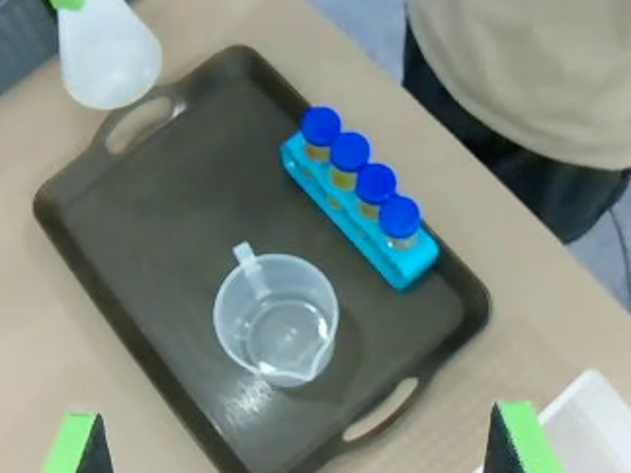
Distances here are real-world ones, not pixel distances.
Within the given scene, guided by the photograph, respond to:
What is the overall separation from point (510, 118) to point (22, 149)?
52.7 centimetres

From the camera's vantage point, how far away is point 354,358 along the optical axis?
2.105 ft

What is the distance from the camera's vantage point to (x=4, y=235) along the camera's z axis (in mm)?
705

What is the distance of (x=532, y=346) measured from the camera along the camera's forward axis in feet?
2.096

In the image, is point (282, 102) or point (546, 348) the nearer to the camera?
point (546, 348)

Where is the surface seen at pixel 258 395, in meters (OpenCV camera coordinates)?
(-0.051, 0.145, 0.635)

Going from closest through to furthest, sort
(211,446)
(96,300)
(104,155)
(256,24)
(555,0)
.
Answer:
1. (555,0)
2. (211,446)
3. (96,300)
4. (104,155)
5. (256,24)

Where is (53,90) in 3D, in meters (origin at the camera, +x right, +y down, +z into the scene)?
(-0.297, -0.165, 0.761)

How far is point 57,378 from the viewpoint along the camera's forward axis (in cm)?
65.3

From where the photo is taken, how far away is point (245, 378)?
2.104ft

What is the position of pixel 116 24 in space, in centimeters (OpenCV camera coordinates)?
(-14.5, -15.5, 49.1)

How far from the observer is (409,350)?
2.108 ft

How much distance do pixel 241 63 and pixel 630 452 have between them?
0.544 metres

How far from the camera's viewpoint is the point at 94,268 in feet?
2.235

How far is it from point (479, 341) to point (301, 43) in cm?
36.8

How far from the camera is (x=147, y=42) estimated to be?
1.730 ft

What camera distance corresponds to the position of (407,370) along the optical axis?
635 mm

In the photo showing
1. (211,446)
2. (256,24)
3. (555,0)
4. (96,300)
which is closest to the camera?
(555,0)

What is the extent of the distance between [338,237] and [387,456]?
211 mm

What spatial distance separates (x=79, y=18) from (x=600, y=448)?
554 millimetres

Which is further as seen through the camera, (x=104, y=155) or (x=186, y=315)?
(x=104, y=155)

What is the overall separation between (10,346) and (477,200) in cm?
48.8

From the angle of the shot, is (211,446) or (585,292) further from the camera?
(585,292)
